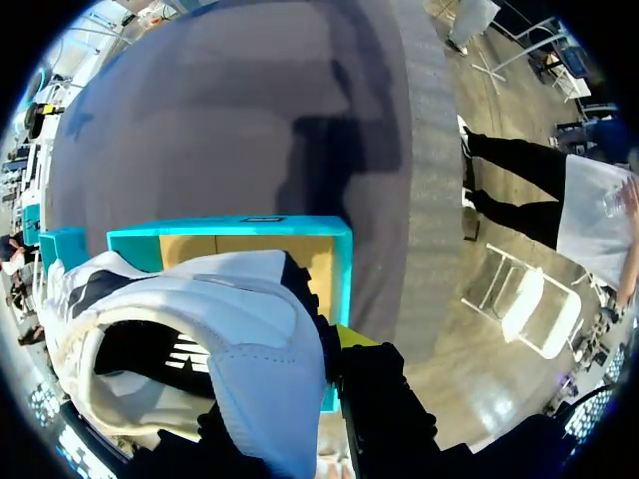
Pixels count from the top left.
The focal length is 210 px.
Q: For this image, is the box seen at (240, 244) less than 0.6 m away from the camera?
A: Yes
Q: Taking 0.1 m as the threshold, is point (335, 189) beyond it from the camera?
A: Yes
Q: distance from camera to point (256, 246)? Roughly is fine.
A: 0.35 m
